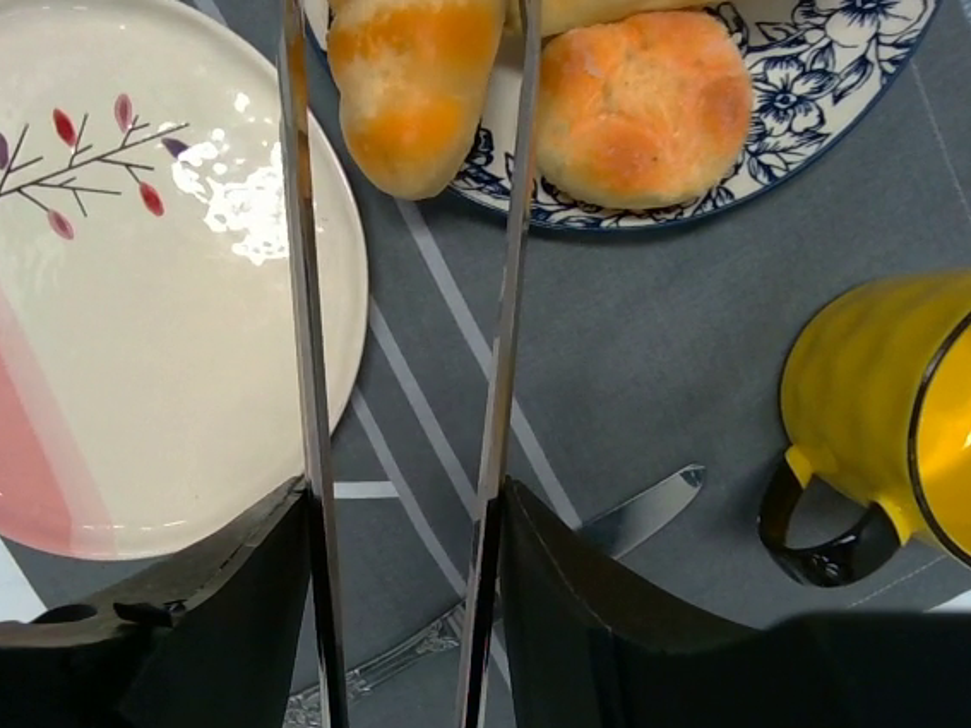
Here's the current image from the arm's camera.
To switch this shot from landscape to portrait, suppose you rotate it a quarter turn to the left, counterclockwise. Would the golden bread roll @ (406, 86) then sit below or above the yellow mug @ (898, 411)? Below.
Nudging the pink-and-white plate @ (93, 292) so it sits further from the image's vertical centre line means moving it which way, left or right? Left.
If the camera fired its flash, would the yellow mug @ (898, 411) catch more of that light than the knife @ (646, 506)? Yes.
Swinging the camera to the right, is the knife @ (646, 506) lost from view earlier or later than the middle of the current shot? Later.
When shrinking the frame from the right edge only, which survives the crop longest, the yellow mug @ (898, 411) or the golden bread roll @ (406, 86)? The golden bread roll.
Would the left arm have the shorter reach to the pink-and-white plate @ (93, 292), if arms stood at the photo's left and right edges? Yes.
